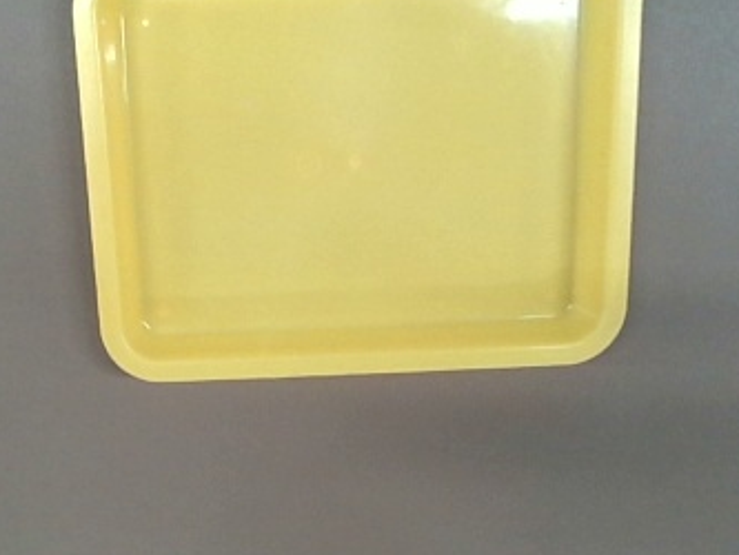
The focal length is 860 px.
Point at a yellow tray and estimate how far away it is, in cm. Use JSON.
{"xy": [360, 138], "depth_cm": 54.3}
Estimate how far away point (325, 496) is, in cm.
59.6
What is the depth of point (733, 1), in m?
0.520
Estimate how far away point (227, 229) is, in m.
0.557
